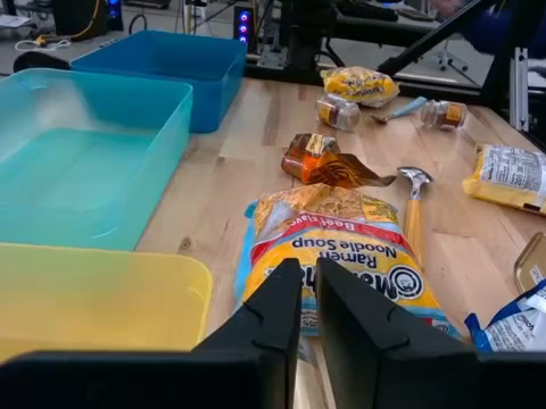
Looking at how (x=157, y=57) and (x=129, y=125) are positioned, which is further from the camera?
(x=157, y=57)

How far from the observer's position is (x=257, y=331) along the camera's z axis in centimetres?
6.3

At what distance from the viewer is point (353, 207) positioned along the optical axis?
0.27m

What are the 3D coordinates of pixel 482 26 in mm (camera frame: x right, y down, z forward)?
(397, -337, 689)

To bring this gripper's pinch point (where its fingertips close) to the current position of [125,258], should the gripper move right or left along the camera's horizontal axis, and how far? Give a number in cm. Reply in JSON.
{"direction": "left", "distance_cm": 8.9}

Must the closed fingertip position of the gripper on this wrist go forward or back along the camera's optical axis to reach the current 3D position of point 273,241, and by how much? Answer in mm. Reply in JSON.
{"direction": "forward", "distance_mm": 129}

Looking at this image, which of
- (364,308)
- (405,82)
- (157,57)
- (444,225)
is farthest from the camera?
(405,82)

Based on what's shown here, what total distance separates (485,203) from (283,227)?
266 mm

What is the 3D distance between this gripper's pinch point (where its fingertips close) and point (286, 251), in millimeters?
118

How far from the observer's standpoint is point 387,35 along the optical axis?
1076 millimetres

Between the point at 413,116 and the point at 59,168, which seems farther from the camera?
the point at 413,116

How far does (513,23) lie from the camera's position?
24.21 inches

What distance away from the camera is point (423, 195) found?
39.4 cm

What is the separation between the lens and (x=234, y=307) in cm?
24.5

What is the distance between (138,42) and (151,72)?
0.192 ft

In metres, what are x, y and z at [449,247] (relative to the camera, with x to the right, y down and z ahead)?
(0.157, 0.038, 0.324)

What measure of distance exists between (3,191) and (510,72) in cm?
76.4

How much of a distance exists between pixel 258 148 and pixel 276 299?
385 mm

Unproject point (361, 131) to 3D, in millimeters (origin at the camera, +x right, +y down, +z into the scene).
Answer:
(127, -105, 529)

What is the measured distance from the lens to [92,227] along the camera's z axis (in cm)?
22.6

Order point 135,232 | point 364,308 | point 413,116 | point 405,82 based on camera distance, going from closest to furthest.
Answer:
point 364,308, point 135,232, point 413,116, point 405,82

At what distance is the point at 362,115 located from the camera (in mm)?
584

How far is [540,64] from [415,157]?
0.44 metres

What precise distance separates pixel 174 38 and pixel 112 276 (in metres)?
0.55

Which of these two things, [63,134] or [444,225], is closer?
[444,225]

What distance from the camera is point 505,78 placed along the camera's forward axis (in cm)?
65.6

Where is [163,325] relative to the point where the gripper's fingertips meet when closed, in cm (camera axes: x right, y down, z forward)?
(-7.5, 5.1, 10.5)
